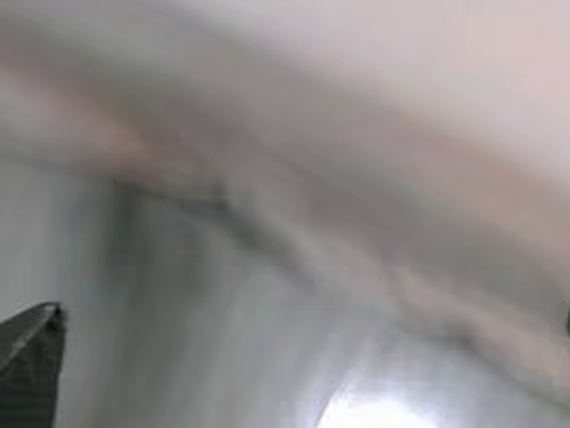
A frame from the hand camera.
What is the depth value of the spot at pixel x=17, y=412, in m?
I'd estimate 0.089 m.
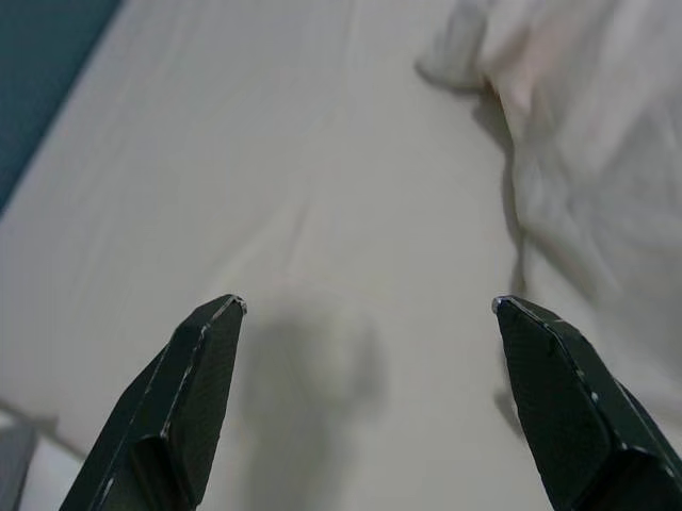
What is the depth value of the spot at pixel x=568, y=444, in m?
I'd estimate 0.077 m.
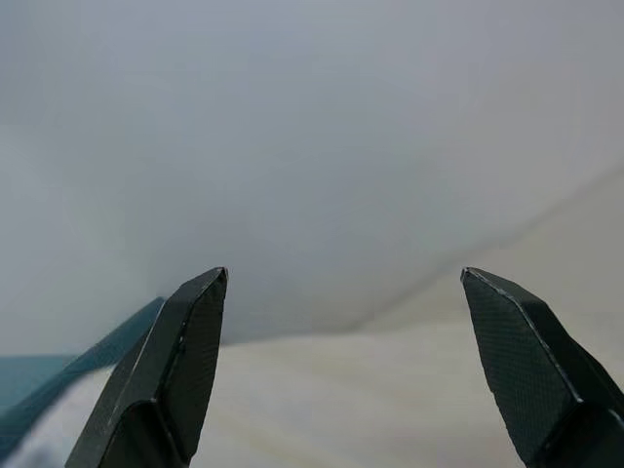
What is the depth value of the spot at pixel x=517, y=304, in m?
I'd estimate 0.085 m.
